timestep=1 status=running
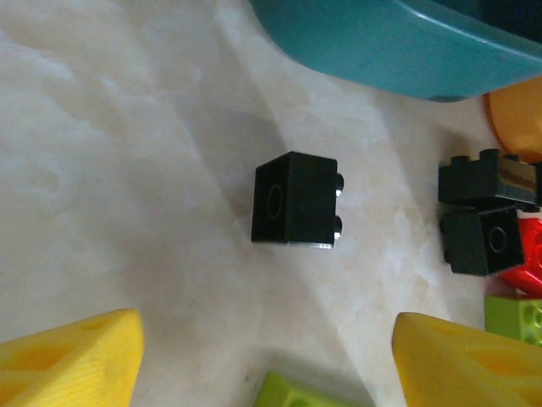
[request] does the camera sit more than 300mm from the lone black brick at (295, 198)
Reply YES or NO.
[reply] NO
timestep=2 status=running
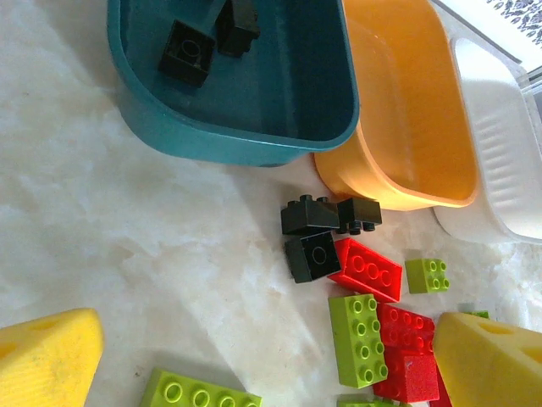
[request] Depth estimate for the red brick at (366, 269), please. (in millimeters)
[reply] 265
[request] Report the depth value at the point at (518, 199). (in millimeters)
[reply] 420
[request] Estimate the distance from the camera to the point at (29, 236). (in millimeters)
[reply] 174
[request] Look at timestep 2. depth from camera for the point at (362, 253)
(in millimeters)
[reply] 270
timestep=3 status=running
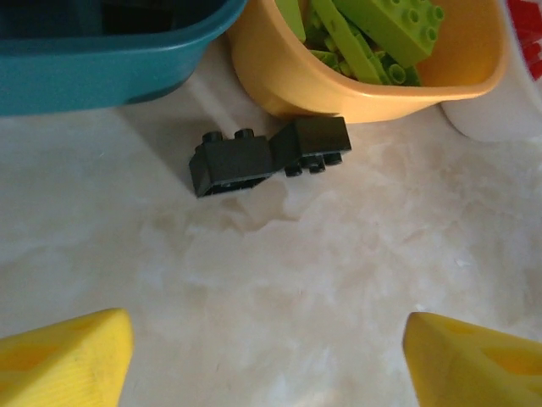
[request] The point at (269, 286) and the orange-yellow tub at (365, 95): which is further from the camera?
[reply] point at (269, 286)
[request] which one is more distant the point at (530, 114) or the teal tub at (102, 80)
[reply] point at (530, 114)
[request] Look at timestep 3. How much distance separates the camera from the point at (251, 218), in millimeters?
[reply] 181
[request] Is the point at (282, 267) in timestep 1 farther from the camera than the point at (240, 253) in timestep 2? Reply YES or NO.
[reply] NO
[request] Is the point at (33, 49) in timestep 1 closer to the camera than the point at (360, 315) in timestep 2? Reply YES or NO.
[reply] YES
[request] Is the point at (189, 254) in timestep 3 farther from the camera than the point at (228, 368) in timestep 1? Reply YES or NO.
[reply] YES
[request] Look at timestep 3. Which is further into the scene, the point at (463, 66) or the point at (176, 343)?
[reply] point at (463, 66)
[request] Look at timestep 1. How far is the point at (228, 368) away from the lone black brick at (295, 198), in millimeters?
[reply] 72
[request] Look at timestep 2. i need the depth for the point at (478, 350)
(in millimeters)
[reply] 76
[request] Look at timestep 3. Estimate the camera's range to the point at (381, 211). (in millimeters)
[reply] 218
